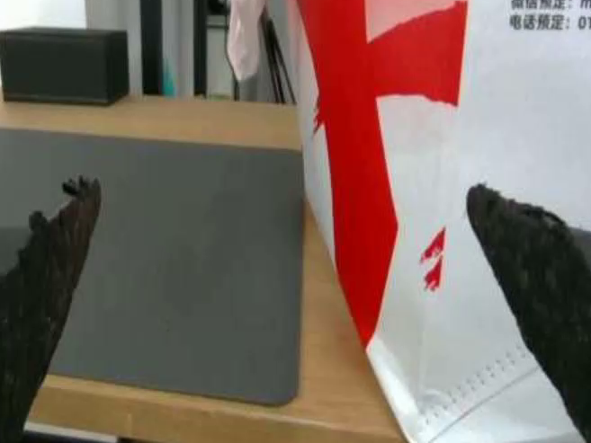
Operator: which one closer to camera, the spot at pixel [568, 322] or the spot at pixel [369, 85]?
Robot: The spot at pixel [568, 322]
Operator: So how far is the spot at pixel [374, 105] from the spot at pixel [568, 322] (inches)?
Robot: 5.3 in
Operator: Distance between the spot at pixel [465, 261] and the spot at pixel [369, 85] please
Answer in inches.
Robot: 3.1 in
